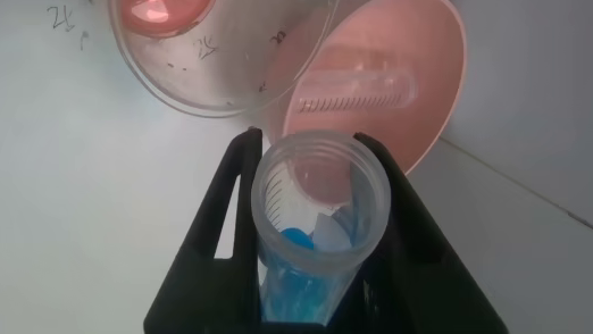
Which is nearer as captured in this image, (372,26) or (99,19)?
(99,19)

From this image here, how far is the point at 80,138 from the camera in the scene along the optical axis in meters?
0.212

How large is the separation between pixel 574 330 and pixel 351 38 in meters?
0.403

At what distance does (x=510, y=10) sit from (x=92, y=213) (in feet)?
1.092

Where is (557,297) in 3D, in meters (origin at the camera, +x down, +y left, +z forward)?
(0.140, -0.280, 0.413)

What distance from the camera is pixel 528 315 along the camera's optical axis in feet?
1.559

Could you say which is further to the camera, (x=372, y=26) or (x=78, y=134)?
(x=372, y=26)

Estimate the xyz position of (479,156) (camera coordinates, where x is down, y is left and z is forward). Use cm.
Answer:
(-1.2, -19.9, 41.2)

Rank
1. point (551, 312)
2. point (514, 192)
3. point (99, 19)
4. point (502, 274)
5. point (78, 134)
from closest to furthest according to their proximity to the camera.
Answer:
point (99, 19) < point (78, 134) < point (514, 192) < point (551, 312) < point (502, 274)

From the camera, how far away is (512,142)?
1.177 feet

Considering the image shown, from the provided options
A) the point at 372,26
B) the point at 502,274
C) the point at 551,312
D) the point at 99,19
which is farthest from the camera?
the point at 502,274

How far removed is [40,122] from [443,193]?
0.447 m

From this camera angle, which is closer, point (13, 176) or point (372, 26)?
point (13, 176)

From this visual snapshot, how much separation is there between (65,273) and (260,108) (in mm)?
185

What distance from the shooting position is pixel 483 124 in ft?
1.236

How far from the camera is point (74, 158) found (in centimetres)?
21.7

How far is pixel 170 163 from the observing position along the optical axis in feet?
0.841

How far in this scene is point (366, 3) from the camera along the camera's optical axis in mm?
186

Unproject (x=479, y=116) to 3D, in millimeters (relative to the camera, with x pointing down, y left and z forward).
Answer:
(-50, -181, 374)

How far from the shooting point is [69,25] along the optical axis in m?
0.180

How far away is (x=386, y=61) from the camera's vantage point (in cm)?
28.5

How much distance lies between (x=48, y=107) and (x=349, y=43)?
0.653 ft

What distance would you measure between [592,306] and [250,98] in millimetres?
390
